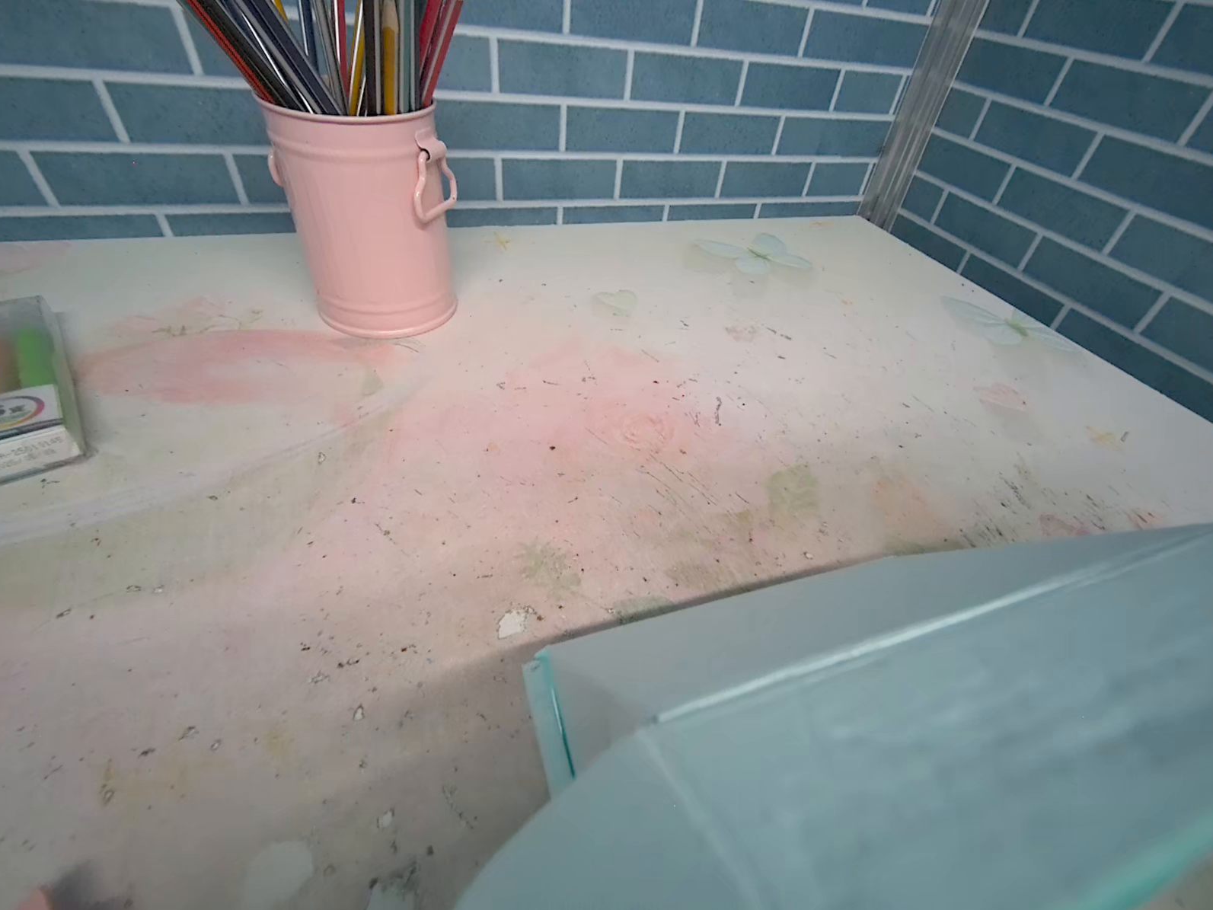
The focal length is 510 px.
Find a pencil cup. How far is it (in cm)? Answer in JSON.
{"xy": [357, 176], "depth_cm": 28.2}
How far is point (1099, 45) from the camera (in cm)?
46.7
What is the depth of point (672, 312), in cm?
41.7
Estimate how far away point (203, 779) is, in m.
0.165
